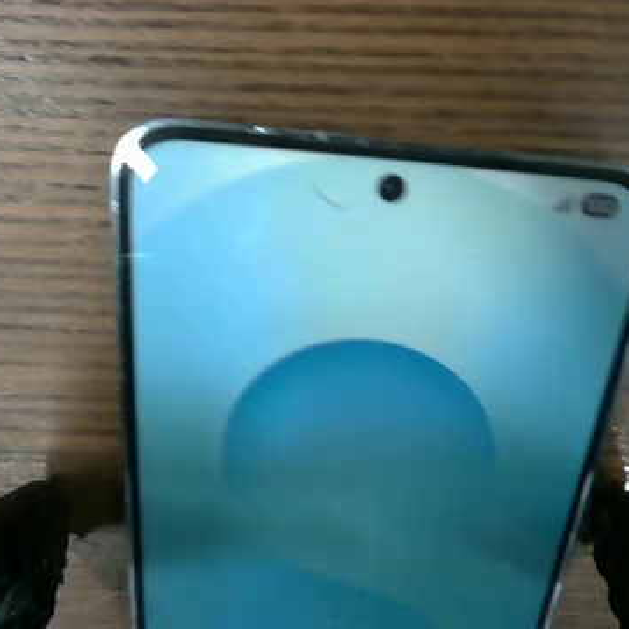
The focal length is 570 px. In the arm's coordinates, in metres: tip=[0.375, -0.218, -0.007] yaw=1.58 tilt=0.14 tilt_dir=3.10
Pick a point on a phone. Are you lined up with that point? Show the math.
Phone: at (385, 292)
Where the gripper would land: (336, 515)
Gap right in the picture ≈ 0.006 m
Gap up in the picture ≈ 0.041 m
Picture right, in the arm's axes = (cos(yaw), sin(yaw)) = (cos(1.58), sin(1.58)) = (-0.009, 1.000)
Picture up, in the arm's axes = (-sin(yaw), cos(yaw)) = (-1.000, -0.009)
Move = gap right × picture right + gap up × picture up = 0.006 × (-0.009, 1.000) + 0.041 × (-1.000, -0.009) = (-0.041, 0.006) m
Target = tip + move = (0.375, -0.218) + (-0.041, 0.006) = (0.334, -0.212) m
Length of the move = √((-0.041)² + 0.006²) = 0.041 m
Lined up (within 0.02 m)? 0.041 ≥ 0.02, so no
